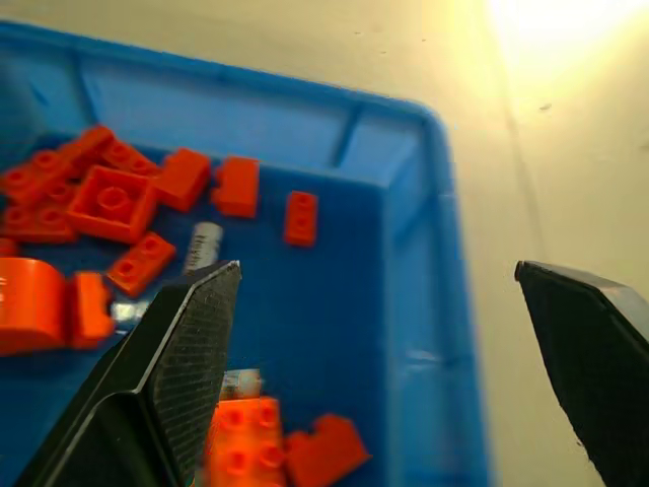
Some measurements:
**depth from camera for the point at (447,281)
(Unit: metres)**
The distance from the camera to the point at (447,281) is 0.161 metres.

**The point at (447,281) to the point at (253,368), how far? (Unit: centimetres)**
Between the point at (447,281) and the point at (253,368), the distance is 9.3 centimetres.

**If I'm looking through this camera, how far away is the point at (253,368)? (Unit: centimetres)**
In this image, the depth of the point at (253,368) is roughly 17.9 centimetres.

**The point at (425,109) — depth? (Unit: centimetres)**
The point at (425,109) has a depth from the camera of 20.7 centimetres.

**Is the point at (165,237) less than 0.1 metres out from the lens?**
no

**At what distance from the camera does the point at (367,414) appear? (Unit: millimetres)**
Relative to the camera, the point at (367,414) sits at a depth of 176 millimetres.

